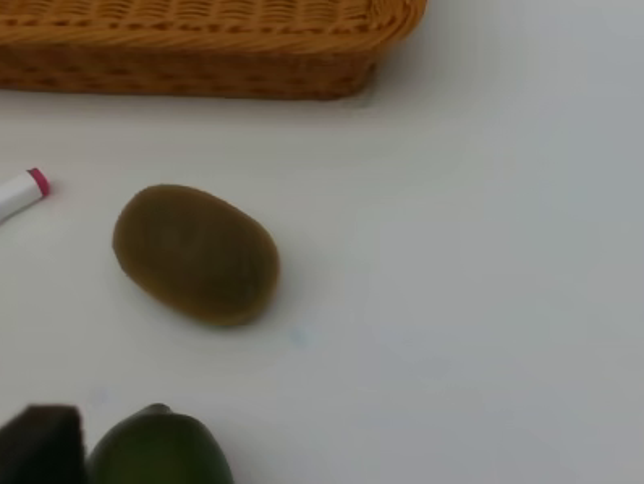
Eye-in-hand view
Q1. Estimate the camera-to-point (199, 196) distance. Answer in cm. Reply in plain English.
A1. The range from the camera to point (199, 196) is 43.4 cm.

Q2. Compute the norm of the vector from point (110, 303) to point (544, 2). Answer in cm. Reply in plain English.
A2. Point (544, 2) lies at a distance from point (110, 303) of about 32.4 cm.

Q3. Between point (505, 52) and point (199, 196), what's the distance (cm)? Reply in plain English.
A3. The distance of point (505, 52) from point (199, 196) is about 23.1 cm.

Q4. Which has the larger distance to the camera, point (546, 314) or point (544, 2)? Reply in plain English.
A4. Comparing point (544, 2) and point (546, 314), the more distant object is point (544, 2).

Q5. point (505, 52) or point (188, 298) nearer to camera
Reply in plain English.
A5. In the comparison between point (505, 52) and point (188, 298), the closer to the camera is point (188, 298).

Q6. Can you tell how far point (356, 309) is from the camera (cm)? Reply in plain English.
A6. In this image, the depth of point (356, 309) is roughly 45.9 cm.

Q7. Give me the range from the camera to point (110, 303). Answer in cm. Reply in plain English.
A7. From the viewpoint of this photo, point (110, 303) is 46.6 cm away.

